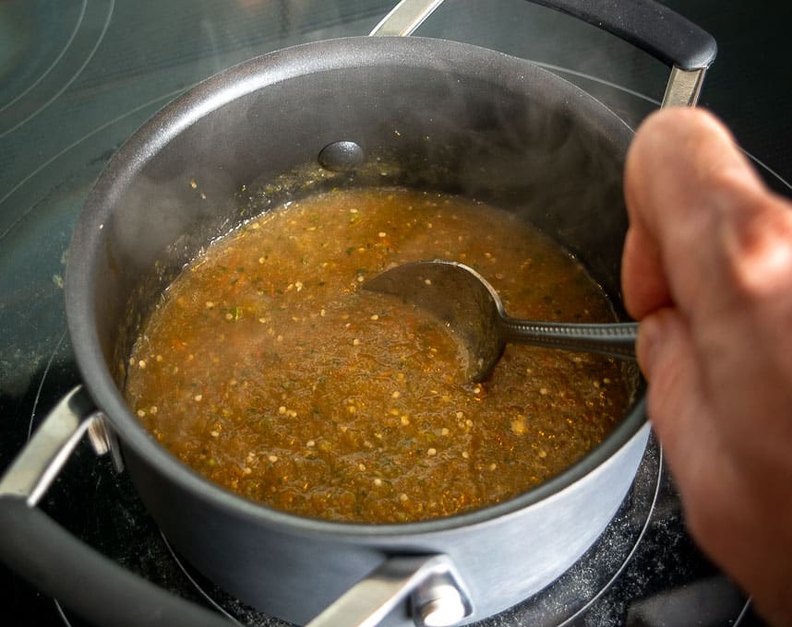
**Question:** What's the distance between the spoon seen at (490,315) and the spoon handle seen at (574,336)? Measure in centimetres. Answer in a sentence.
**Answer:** I'd say 8.0cm.

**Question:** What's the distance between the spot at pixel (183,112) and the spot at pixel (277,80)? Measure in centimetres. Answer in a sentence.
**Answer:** I'd say 4.3cm.

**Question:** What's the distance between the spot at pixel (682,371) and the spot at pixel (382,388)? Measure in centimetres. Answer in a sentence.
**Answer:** I'd say 19.7cm.

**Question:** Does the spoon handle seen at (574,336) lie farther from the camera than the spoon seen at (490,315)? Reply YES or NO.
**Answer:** NO

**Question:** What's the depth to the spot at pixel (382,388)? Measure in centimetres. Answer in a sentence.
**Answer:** It's 46.3cm away.

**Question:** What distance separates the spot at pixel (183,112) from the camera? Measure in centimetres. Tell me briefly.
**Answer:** Around 45.8cm.

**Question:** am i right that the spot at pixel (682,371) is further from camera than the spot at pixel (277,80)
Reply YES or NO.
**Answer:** NO

